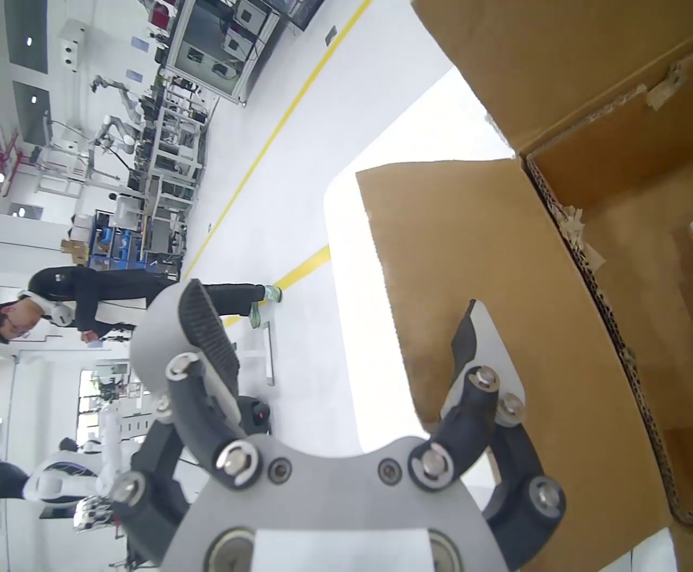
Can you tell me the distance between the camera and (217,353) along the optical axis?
0.096 metres

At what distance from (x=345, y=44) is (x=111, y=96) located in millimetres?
4664

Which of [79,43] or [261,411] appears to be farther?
[79,43]

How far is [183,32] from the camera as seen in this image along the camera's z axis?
223.5 cm

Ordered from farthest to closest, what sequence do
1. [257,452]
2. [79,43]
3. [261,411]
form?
[79,43] → [261,411] → [257,452]

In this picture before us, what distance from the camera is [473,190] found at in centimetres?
15.8

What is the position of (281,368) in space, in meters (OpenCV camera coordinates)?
(-0.377, 0.550, 1.773)

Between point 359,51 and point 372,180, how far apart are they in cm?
189.0

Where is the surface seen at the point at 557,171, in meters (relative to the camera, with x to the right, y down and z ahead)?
(0.163, -0.086, 0.180)

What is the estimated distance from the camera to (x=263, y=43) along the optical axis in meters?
2.307

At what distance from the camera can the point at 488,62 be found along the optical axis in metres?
0.129

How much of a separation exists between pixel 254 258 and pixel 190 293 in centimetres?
229.4

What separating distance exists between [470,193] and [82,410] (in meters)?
6.707

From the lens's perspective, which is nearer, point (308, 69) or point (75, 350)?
point (308, 69)

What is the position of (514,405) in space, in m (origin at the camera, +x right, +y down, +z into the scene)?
(0.054, 0.036, 0.076)

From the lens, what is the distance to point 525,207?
0.158 m

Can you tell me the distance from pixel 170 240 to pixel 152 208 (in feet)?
1.887

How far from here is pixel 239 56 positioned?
7.958 feet

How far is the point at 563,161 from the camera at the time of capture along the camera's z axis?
171 millimetres

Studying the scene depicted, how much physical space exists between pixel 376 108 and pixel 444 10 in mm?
1484

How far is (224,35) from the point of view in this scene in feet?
7.557

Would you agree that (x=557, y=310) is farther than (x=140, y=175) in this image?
No

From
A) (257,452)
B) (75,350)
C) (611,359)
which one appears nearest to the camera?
(257,452)
